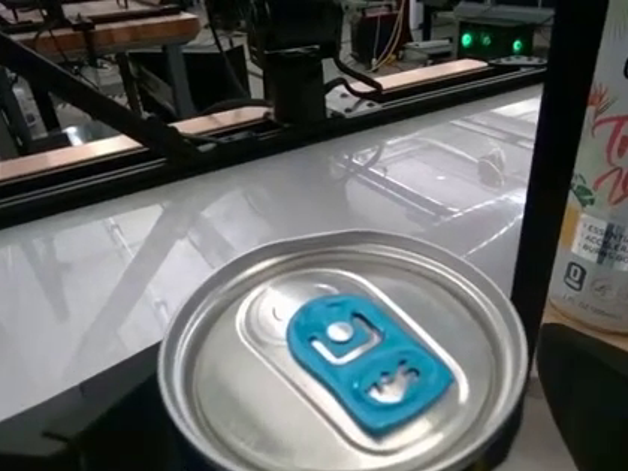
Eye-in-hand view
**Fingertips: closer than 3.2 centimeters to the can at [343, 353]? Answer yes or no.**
no

